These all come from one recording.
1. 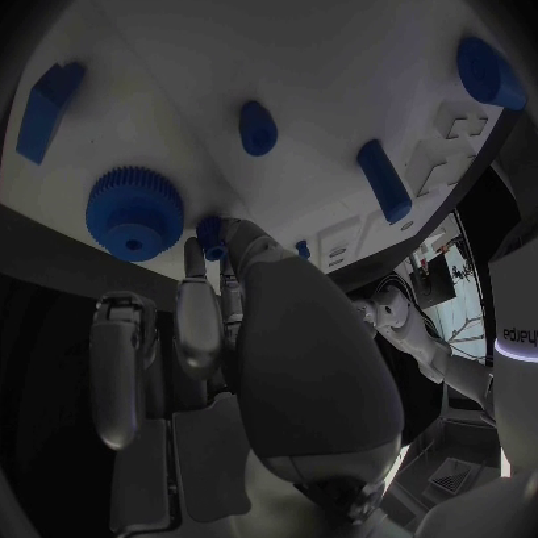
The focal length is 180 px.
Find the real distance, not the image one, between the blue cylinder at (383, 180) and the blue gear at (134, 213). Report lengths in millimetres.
133 mm
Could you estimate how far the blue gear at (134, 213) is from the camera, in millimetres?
75 mm
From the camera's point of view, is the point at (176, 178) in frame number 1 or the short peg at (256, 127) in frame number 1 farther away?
The point at (176, 178) in frame number 1
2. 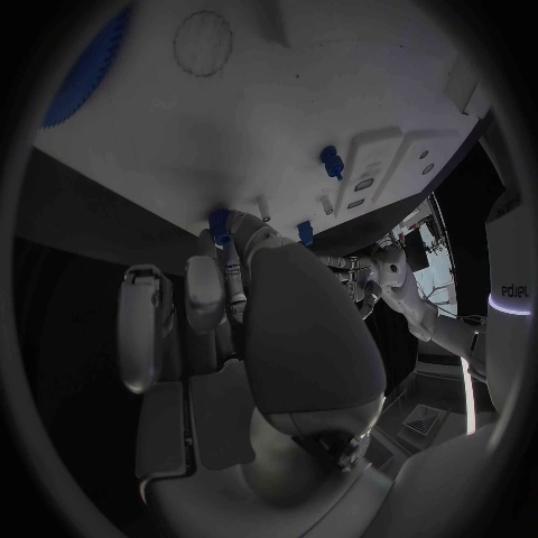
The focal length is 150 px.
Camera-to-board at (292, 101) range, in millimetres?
60 mm
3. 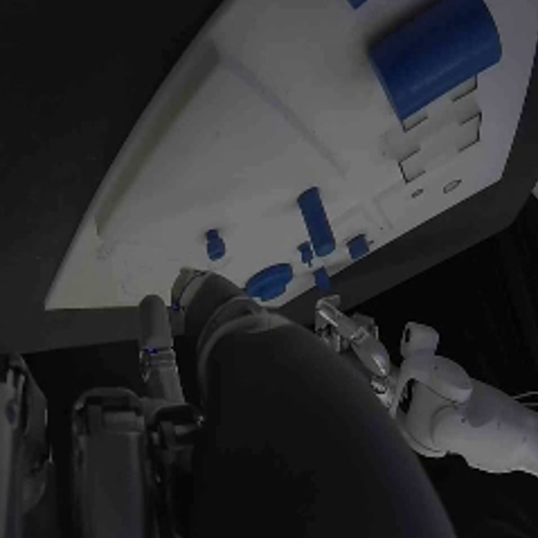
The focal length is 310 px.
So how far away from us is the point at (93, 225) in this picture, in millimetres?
172 mm
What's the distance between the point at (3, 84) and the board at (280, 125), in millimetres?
129 mm
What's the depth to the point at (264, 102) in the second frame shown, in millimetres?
58 mm
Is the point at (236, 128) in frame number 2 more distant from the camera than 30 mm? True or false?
True
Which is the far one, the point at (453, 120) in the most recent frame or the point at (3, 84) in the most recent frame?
The point at (453, 120) in the most recent frame
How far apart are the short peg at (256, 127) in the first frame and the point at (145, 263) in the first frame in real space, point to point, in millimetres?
139 mm
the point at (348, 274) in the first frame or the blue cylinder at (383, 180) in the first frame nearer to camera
The blue cylinder at (383, 180) in the first frame
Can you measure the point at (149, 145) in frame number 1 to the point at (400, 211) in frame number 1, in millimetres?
129 mm
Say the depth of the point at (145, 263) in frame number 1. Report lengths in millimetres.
137 mm
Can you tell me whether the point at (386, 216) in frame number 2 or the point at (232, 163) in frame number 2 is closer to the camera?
The point at (232, 163) in frame number 2
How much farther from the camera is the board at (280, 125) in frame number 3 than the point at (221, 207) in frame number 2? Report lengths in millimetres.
36 mm
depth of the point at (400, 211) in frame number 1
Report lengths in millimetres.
78 mm
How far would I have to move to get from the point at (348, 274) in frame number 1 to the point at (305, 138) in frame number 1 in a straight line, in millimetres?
369 mm
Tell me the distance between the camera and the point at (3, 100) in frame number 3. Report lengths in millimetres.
93 mm
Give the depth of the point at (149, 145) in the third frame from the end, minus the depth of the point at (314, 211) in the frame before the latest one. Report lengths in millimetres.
-112 mm
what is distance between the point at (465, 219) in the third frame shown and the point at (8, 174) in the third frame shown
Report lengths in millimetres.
581 mm
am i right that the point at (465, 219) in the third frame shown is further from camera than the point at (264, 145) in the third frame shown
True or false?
True
